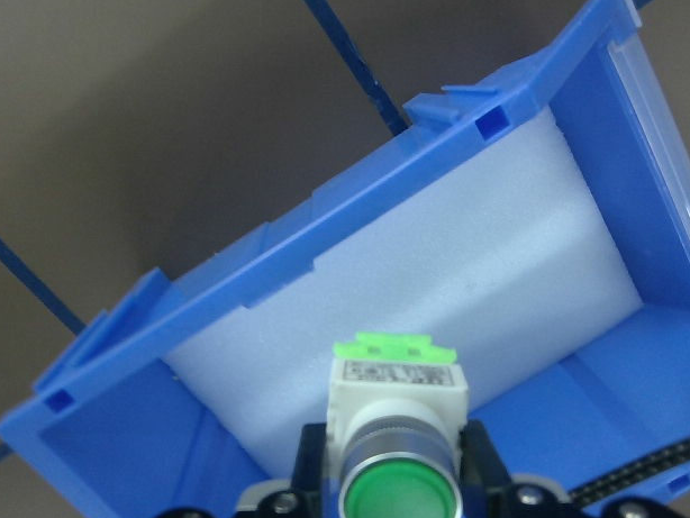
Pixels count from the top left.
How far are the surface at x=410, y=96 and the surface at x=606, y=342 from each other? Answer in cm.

That's roughly 20.4 cm.

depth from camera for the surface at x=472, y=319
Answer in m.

It's 0.334 m away.

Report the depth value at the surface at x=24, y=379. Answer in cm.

It's about 35.4 cm away.

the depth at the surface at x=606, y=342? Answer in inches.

The surface at x=606, y=342 sits about 13.3 in away.

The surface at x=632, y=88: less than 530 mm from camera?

Yep.

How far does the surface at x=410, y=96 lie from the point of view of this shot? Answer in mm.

It's about 320 mm away.

